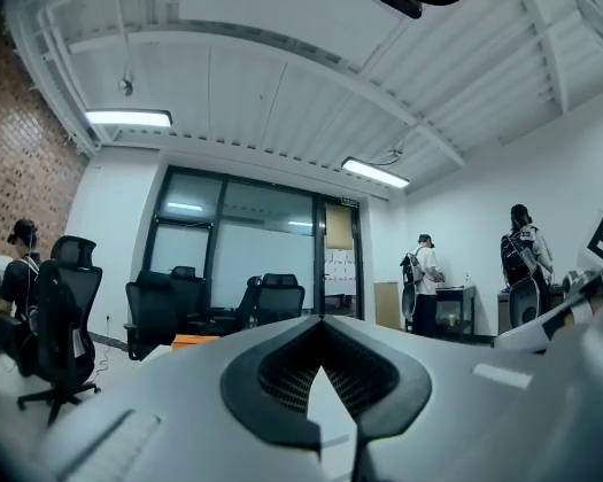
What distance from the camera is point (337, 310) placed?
9.230ft

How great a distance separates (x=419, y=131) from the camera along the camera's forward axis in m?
1.550

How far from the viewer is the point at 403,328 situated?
2596 mm

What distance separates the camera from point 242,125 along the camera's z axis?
1.967 meters

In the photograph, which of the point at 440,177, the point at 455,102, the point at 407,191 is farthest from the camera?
the point at 407,191

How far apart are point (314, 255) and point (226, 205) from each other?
1630 mm

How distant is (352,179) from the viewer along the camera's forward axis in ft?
9.821

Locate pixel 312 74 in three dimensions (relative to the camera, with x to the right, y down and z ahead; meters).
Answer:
(0.073, -1.635, 1.267)

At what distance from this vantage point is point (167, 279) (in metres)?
1.559

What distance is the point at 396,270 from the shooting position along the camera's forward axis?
2.963 metres

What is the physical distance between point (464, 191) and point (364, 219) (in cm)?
183.2

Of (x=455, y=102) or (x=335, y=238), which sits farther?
(x=335, y=238)

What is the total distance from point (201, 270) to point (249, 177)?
64.20 inches

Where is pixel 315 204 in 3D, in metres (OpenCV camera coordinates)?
(0.250, -0.672, 3.129)

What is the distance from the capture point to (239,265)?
8.118 feet

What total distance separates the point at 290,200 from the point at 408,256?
211.6 cm

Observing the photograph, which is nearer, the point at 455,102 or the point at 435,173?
the point at 455,102

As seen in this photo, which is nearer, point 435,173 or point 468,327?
point 468,327

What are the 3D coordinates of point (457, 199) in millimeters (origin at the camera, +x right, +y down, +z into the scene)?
(2468, -652, 2062)

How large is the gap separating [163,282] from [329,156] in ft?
8.989

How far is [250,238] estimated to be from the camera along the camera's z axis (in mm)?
2622

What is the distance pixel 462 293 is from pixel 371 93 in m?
2.505

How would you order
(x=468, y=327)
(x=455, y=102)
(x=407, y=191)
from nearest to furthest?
(x=455, y=102) → (x=468, y=327) → (x=407, y=191)
